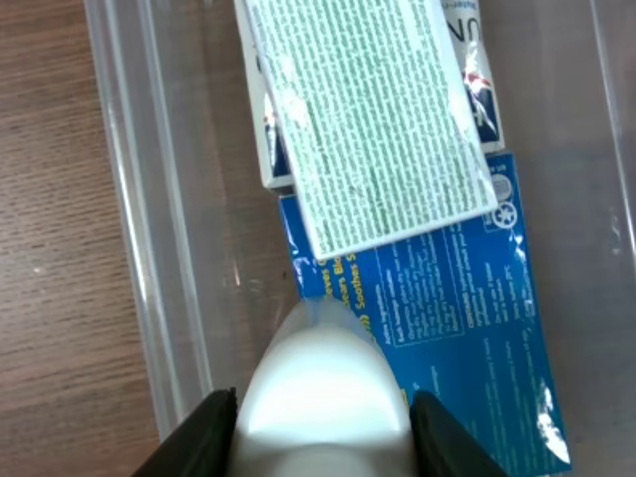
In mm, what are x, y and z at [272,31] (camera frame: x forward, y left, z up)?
(138, 12, 55)

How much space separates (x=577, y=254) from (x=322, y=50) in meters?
0.140

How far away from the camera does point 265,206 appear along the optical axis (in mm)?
206

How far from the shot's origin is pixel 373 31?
139 mm

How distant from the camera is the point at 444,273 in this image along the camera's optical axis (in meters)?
0.172

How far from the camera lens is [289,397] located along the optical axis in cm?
7.7

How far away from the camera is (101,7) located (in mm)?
205

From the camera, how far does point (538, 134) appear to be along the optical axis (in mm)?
211

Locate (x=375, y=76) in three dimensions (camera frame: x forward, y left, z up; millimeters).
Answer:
(139, -15, 44)

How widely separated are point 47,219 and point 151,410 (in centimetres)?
8.5

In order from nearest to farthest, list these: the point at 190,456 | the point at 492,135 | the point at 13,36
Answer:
1. the point at 190,456
2. the point at 492,135
3. the point at 13,36

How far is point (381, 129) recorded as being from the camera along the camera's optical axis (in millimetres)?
139

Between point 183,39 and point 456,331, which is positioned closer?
point 456,331

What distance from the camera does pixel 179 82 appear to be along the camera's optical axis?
0.675ft

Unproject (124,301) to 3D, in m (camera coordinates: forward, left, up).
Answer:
(0.205, 0.075, -0.024)

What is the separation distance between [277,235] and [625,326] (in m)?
0.148

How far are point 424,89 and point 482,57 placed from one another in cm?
3.9

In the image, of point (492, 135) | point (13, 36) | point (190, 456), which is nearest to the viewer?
point (190, 456)

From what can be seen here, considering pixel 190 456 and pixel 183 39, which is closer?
pixel 190 456

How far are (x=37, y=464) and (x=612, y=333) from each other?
0.235 m

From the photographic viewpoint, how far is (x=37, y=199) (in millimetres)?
204

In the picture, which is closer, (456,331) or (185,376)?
(456,331)

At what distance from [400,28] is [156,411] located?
0.541 ft
